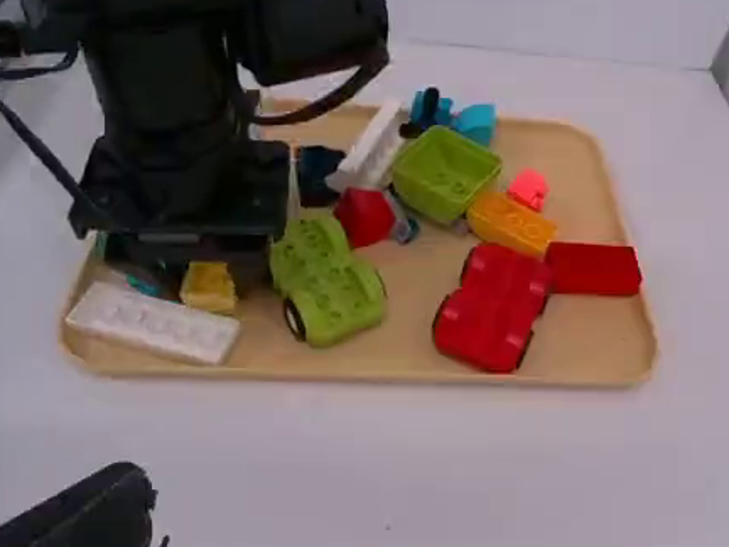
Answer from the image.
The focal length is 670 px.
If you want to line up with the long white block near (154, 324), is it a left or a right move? With respect to the fingers, the long white block near (154, 324) is located on the left.
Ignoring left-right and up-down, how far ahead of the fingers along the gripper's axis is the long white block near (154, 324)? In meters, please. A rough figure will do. The long white block near (154, 324) lies ahead of the gripper tips, along the gripper axis, by 0.27 meters.
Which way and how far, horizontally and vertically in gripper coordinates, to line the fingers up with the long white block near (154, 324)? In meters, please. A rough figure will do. To center the long white block near (154, 324) on the tool axis, the gripper moves 0.19 meters to the left and 0.14 meters down.
